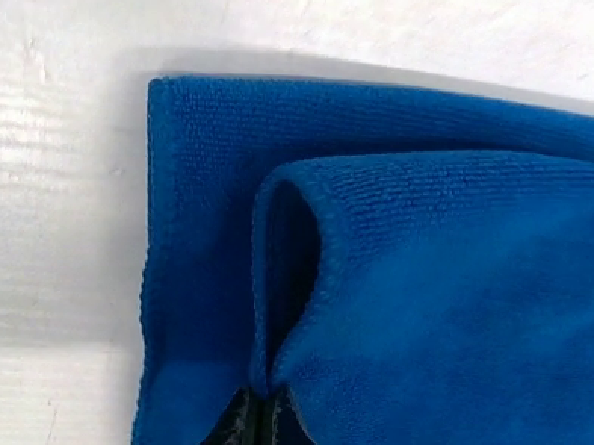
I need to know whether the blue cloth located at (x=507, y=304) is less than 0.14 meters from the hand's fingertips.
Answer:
Yep
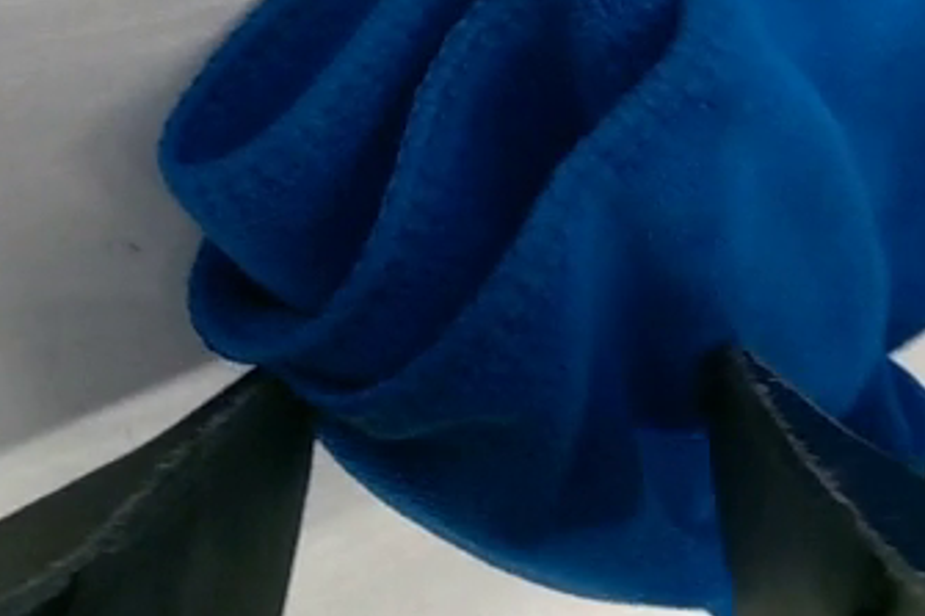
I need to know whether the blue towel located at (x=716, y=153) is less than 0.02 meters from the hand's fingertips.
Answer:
Nope
